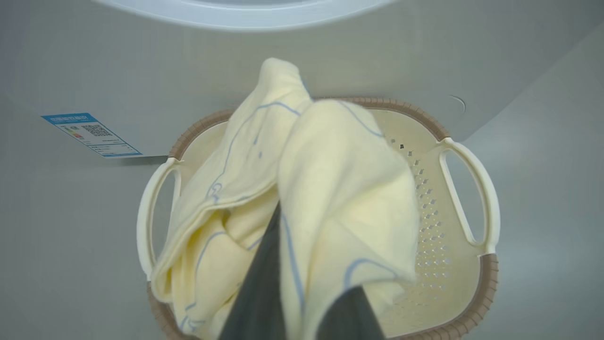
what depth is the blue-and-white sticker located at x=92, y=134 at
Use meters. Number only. 0.306
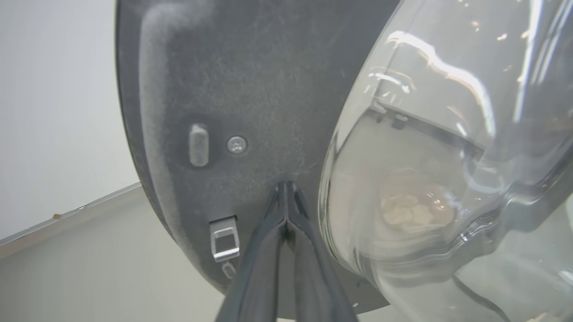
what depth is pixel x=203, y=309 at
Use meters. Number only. 0.457
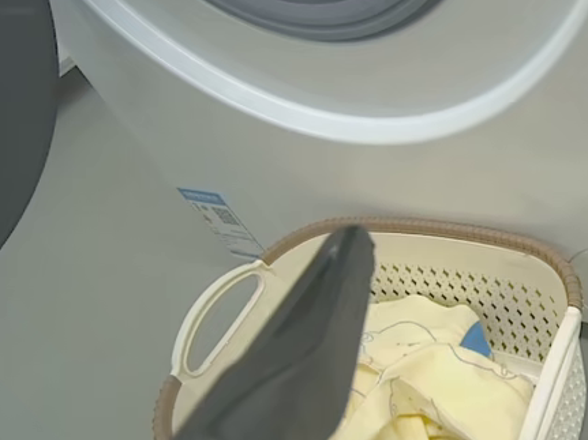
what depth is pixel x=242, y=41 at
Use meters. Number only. 0.525
